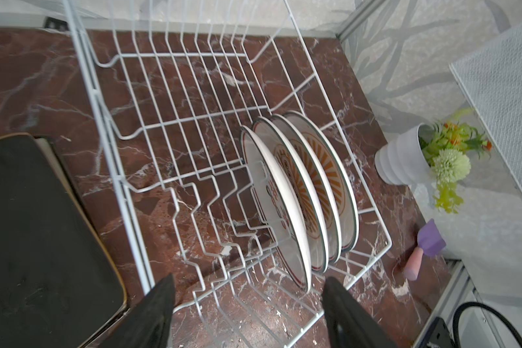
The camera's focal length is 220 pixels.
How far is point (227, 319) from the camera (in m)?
0.30
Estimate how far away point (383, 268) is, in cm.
47.9
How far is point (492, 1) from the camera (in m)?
0.48
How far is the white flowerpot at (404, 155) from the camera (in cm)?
48.9
